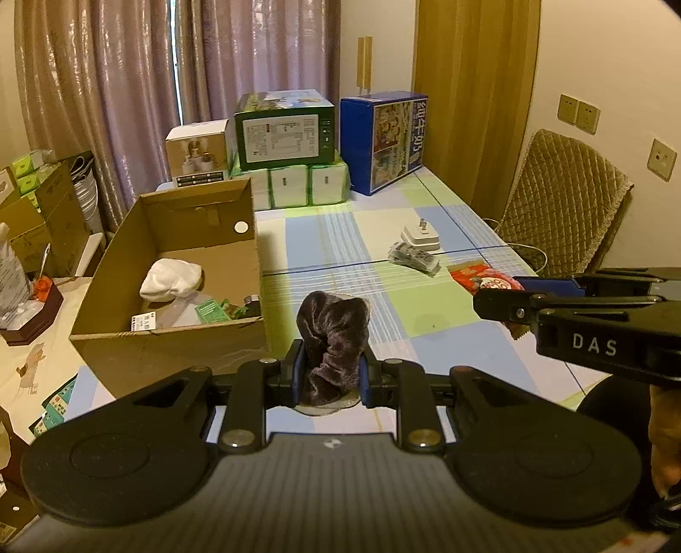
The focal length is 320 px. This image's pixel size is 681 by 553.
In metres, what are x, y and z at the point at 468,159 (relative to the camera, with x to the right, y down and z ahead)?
(0.474, -0.384, 0.992)

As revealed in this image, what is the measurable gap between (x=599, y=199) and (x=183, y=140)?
1090 mm

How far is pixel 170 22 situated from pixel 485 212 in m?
1.695

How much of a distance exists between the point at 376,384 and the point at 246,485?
0.060 meters

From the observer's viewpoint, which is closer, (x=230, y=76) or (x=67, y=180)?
(x=67, y=180)

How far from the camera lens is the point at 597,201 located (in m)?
0.668

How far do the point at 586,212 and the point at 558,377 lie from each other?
653 millimetres

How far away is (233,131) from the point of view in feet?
2.271

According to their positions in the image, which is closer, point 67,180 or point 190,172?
point 190,172

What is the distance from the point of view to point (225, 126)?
2.020 feet

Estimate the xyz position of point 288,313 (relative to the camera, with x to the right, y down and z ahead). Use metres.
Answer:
(-0.064, 0.064, 0.461)

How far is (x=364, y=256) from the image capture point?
1.879 ft

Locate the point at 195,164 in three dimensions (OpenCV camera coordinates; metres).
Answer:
(-0.298, -0.230, 0.622)

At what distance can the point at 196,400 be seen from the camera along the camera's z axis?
0.075 m

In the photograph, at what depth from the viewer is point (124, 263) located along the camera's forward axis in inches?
15.90

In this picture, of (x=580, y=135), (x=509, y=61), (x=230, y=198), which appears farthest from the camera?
(x=509, y=61)

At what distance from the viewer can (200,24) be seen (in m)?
1.081

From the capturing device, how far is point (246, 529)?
3.6cm

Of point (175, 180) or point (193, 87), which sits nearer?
point (175, 180)

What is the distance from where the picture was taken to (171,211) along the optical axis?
20.42 inches

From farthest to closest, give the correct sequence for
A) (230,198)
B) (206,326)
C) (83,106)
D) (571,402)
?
(83,106) > (230,198) > (571,402) > (206,326)

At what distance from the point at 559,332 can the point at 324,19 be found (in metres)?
1.693

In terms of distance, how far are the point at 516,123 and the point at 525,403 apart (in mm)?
1215
